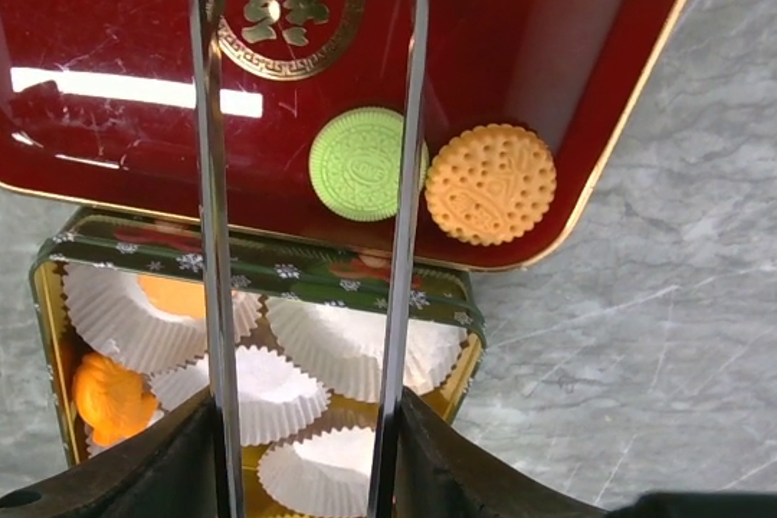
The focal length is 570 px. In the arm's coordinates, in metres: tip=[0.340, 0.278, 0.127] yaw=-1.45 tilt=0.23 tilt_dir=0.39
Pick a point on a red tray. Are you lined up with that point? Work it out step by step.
Red tray: at (0, 143)
Going straight down, the gripper lands at: (331, 227)
Offset right in the picture ≈ -0.129 m
Offset up in the picture ≈ 0.031 m
Picture right, in the arm's axes = (cos(yaw), sin(yaw)) = (cos(-1.45), sin(-1.45)) = (0.121, -0.993)
Picture up, in the arm's axes = (-sin(yaw), cos(yaw)) = (0.993, 0.121)
Move = offset right · picture right + offset up · picture up = -0.129 · (0.121, -0.993) + 0.031 · (0.993, 0.121) = (0.015, 0.132) m
Target = tip + move = (0.340, 0.278) + (0.015, 0.132) = (0.355, 0.410) m
Length of the move = √(0.015² + 0.132²) = 0.133 m
Lined up (within 0.02 m)? 0.133 ≥ 0.02, so no
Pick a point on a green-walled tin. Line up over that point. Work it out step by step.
Green-walled tin: at (274, 266)
Going straight down, the gripper lands at: (331, 227)
Offset right in the picture ≈ -0.020 m
Offset up in the picture ≈ -0.004 m
Picture right, in the arm's axes = (cos(yaw), sin(yaw)) = (cos(-1.45), sin(-1.45)) = (0.121, -0.993)
Picture up, in the arm's axes = (-sin(yaw), cos(yaw)) = (0.993, 0.121)
Move = offset right · picture right + offset up · picture up = -0.020 · (0.121, -0.993) + (-0.004) · (0.993, 0.121) = (-0.006, 0.019) m
Target = tip + move = (0.340, 0.278) + (-0.006, 0.019) = (0.334, 0.297) m
Length of the move = √((-0.006)² + 0.019²) = 0.01992 m
Lined up before the move (within 0.02 m)? 0.01992 < 0.02, so yes
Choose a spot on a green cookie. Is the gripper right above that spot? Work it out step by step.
Green cookie: at (363, 163)
Going straight down, the gripper lands at: (331, 227)
Offset right in the picture ≈ 0.011 m
Offset up in the picture ≈ 0.025 m
Picture right, in the arm's axes = (cos(yaw), sin(yaw)) = (cos(-1.45), sin(-1.45)) = (0.121, -0.993)
Picture up, in the arm's axes = (-sin(yaw), cos(yaw)) = (0.993, 0.121)
Move = offset right · picture right + offset up · picture up = 0.011 · (0.121, -0.993) + 0.025 · (0.993, 0.121) = (0.026, -0.008) m
Target = tip + move = (0.340, 0.278) + (0.026, -0.008) = (0.366, 0.270) m
Length of the move = √(0.026² + (-0.008)²) = 0.027 m
Lined up (within 0.02 m)? 0.027 ≥ 0.02, so no
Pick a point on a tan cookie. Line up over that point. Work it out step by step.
Tan cookie: at (491, 183)
Going straight down, the gripper lands at: (331, 227)
Offset right in the picture ≈ 0.060 m
Offset up in the picture ≈ 0.019 m
Picture right, in the arm's axes = (cos(yaw), sin(yaw)) = (cos(-1.45), sin(-1.45)) = (0.121, -0.993)
Picture up, in the arm's axes = (-sin(yaw), cos(yaw)) = (0.993, 0.121)
Move = offset right · picture right + offset up · picture up = 0.060 · (0.121, -0.993) + 0.019 · (0.993, 0.121) = (0.026, -0.057) m
Target = tip + move = (0.340, 0.278) + (0.026, -0.057) = (0.366, 0.221) m
Length of the move = √(0.026² + (-0.057)²) = 0.063 m
Lined up before the move (within 0.02 m)? 0.063 ≥ 0.02, so no
